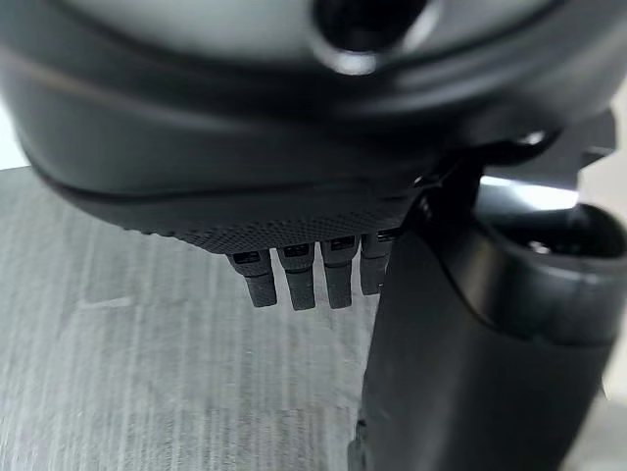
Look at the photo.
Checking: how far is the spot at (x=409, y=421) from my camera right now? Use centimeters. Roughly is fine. roughly 7 cm
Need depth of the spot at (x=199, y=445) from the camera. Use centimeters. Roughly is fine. roughly 49 cm
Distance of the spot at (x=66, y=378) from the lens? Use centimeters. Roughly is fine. roughly 54 cm
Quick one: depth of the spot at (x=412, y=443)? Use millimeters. roughly 76 mm
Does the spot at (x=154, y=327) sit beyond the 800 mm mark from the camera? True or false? false
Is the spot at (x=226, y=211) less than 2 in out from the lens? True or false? false
